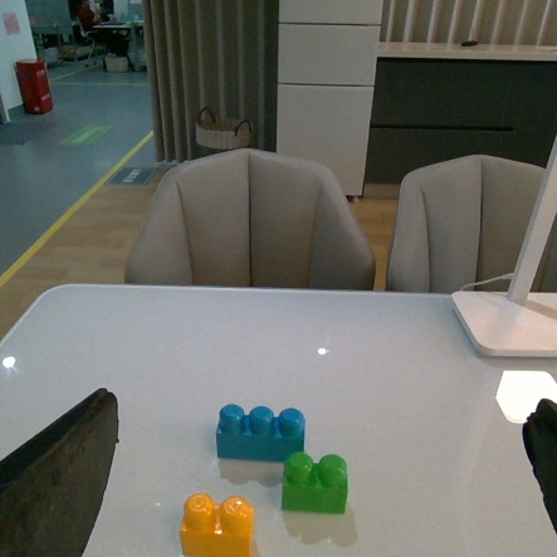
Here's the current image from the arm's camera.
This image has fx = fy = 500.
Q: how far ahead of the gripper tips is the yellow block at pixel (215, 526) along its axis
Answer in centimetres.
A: 19.8 centimetres more.
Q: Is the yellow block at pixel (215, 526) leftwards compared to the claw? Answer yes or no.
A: Yes
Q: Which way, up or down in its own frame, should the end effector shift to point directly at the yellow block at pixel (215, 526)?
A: The gripper should go down.
